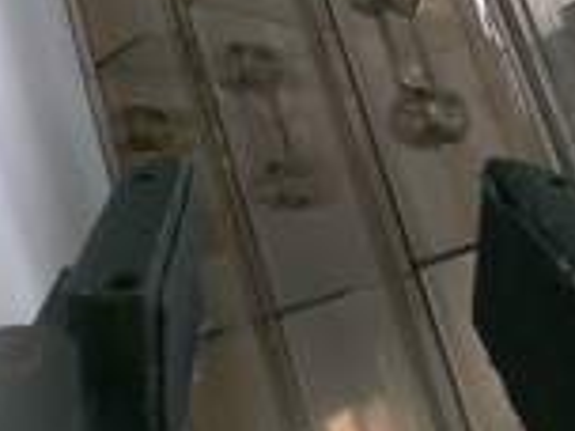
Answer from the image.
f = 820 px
The spot at column 474, row 361 lies at roughly 145 mm from the camera.
The range from the camera to the spot at column 391, row 13 is 151 mm.
Ranking the spot at column 361, row 413 and the spot at column 134, row 43 by depth, the farther comes out as the spot at column 134, row 43.
